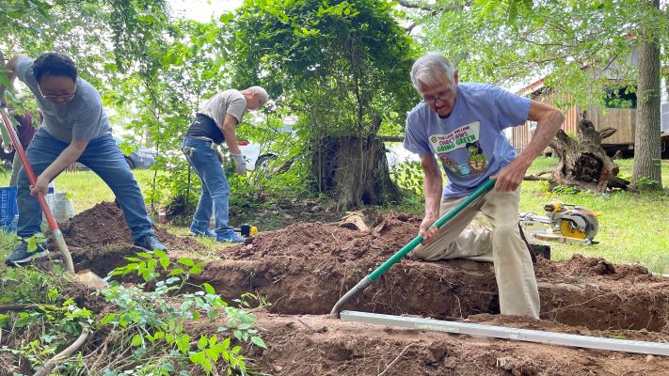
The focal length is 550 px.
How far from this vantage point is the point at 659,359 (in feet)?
8.39

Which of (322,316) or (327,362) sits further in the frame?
(322,316)

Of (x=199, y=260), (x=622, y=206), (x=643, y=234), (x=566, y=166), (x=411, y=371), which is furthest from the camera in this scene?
(x=566, y=166)

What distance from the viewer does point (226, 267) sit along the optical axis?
412 centimetres

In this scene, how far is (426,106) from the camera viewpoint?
3.48 metres

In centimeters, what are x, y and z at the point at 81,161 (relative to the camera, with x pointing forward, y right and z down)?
(448, -208, -22)

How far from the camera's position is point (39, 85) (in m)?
3.84

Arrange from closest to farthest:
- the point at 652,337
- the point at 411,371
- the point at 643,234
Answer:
1. the point at 411,371
2. the point at 652,337
3. the point at 643,234

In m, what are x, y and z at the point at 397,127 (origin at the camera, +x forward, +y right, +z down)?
(7.96, 0.92, -0.89)

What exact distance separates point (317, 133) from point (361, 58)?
120 centimetres

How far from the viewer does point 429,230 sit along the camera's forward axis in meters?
3.37

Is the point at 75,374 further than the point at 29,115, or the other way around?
the point at 29,115

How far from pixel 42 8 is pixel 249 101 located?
9.23ft

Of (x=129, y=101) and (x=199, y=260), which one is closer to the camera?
(x=199, y=260)

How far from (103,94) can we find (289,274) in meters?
4.19

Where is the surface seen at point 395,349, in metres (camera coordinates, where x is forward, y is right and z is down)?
(2.64, 0.30, 0.78)

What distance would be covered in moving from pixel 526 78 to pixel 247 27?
6702 millimetres

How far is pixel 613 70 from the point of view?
1133cm

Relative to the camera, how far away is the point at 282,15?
671cm

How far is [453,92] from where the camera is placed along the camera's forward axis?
130 inches

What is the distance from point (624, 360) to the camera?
8.38 ft

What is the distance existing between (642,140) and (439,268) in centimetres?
835

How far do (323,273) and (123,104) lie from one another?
4.53 m
